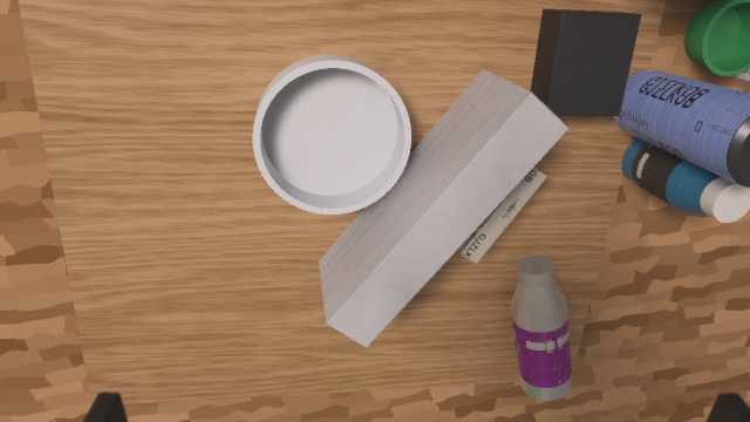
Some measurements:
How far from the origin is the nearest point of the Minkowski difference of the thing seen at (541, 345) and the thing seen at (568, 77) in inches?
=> 5 in
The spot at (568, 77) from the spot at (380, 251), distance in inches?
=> 7 in
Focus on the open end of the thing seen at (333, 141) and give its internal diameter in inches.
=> 4 in
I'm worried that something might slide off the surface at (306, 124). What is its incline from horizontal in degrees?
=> 0 degrees
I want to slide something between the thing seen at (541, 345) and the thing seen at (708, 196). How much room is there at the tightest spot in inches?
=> 4 in
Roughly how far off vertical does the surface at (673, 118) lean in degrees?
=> 0 degrees
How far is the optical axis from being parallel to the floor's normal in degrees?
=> 25 degrees
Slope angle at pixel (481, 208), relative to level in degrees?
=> 0 degrees
